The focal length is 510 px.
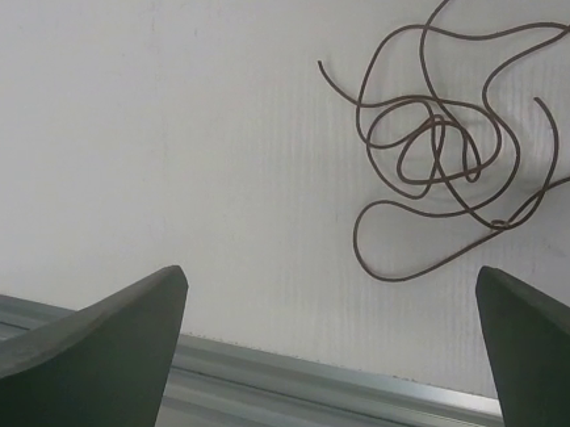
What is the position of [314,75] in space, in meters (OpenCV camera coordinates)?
(0.017, -0.075, 0.275)

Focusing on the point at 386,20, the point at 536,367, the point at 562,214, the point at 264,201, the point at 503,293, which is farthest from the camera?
the point at 264,201

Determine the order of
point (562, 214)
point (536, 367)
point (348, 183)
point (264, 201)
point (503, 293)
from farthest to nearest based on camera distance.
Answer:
point (264, 201)
point (348, 183)
point (562, 214)
point (503, 293)
point (536, 367)

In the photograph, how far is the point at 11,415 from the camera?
0.242 feet

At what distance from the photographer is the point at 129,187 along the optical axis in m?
0.356

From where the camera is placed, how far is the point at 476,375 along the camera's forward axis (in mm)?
254

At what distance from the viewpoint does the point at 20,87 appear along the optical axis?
395 millimetres

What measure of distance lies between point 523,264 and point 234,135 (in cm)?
17.5

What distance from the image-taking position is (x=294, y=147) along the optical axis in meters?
0.287

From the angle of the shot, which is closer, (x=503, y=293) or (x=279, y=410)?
(x=503, y=293)

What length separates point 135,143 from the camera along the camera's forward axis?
1.139 ft

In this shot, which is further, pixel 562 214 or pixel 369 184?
pixel 369 184

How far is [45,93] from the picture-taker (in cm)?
38.3

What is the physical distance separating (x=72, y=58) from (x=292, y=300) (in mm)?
226

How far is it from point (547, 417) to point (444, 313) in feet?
0.540

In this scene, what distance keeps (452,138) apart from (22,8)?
1.056 feet

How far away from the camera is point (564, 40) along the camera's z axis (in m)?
0.211

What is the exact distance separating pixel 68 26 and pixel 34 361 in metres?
0.338

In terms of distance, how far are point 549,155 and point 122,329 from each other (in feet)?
0.640

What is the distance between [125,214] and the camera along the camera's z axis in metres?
0.361

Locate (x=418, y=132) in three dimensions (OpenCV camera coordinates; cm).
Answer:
(6.6, -4.1, 24.9)

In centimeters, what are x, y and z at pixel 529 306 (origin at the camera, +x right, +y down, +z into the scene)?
(5.2, 2.0, 10.4)

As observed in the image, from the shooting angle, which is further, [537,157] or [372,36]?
[372,36]
